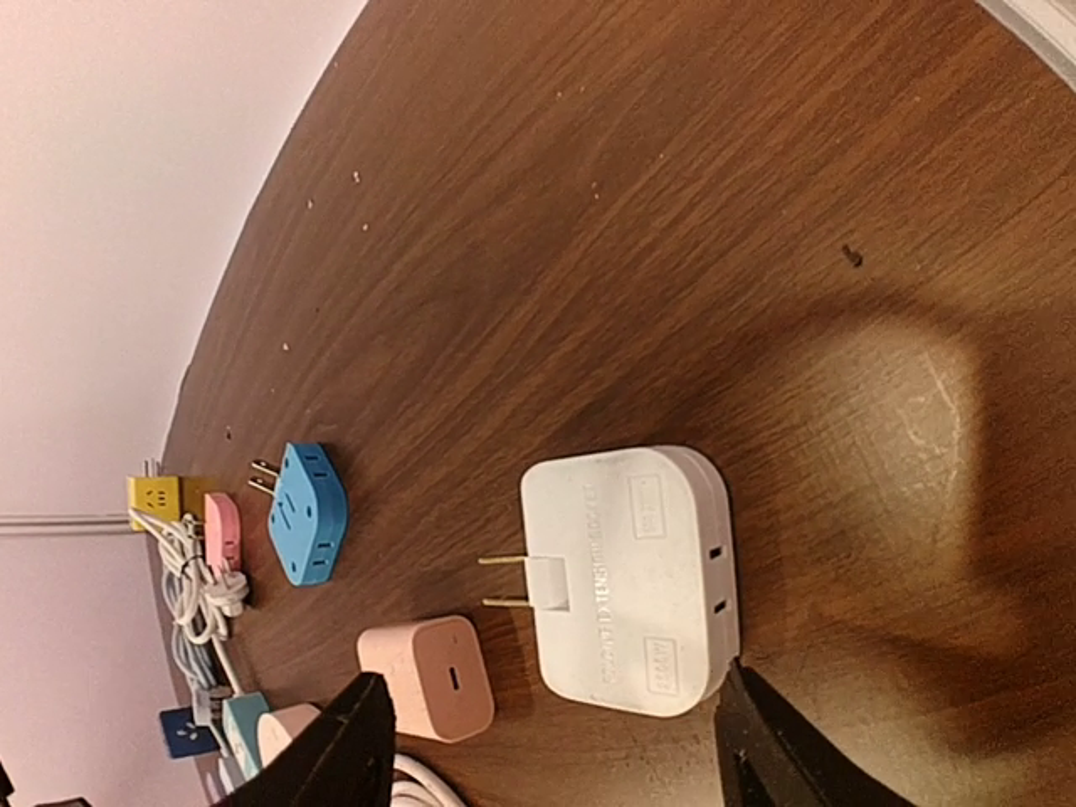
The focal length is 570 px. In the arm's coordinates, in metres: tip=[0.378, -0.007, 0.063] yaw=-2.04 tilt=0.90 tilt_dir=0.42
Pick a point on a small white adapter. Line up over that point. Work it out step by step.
Small white adapter: at (629, 564)
Spot straight below the gripper: (669, 651)
Error right in the image ~ -0.011 m
Error up in the image ~ 0.019 m
Image right, in the arm's axes = (cos(yaw), sin(yaw)) = (cos(-2.04), sin(-2.04)) = (-0.452, -0.892)
Image up, in the arm's axes = (-sin(yaw), cos(yaw)) = (0.892, -0.452)
Move = error right * image right + error up * image up = -0.011 * (-0.452, -0.892) + 0.019 * (0.892, -0.452) = (0.022, 0.001) m
Goal = tip + move = (0.378, -0.007) + (0.022, 0.001) = (0.400, -0.006) m
Distance to move = sqrt(0.022**2 + 0.001**2) = 0.022 m
Lined up to begin with (within 0.02 m)? 0.022 >= 0.02, so no
